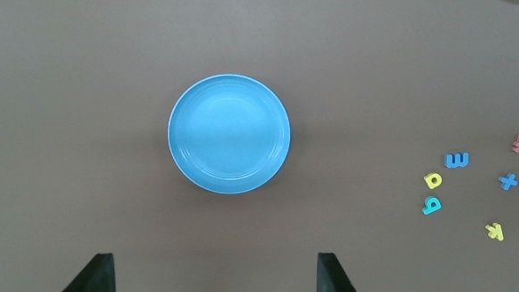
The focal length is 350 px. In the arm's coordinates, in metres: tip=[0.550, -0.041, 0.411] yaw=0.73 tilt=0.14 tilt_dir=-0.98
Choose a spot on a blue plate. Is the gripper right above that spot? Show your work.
Blue plate: at (229, 122)
Where the gripper would land: (236, 113)
Error right in the picture ≈ -0.013 m
Error up in the picture ≈ -0.014 m
Picture right, in the arm's axes = (cos(yaw), sin(yaw)) = (cos(0.73), sin(0.73)) = (0.745, 0.667)
Picture up, in the arm's axes = (-sin(yaw), cos(yaw)) = (-0.667, 0.745)
Move = error right × picture right + error up × picture up = -0.013 × (0.745, 0.667) + (-0.014) × (-0.667, 0.745) = (0.000, -0.019) m
Target = tip + move = (0.550, -0.041) + (0.000, -0.019) = (0.550, -0.060) m
Length of the move = √(0.000² + (-0.019)²) = 0.019 m
Lined up (within 0.02 m)? 0.019 < 0.02, so yes
